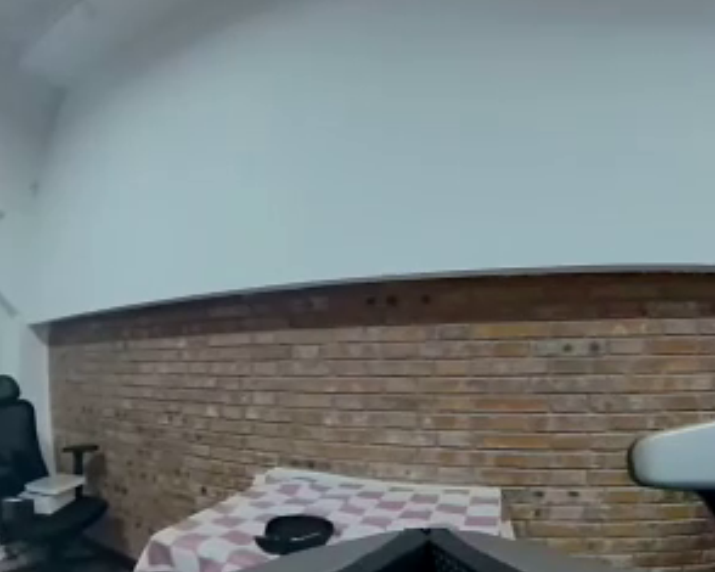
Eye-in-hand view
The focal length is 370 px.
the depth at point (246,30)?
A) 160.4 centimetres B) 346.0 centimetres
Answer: A)
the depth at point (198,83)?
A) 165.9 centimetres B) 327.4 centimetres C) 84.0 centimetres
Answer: A)
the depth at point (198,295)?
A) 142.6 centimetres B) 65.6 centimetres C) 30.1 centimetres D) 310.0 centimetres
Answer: A)
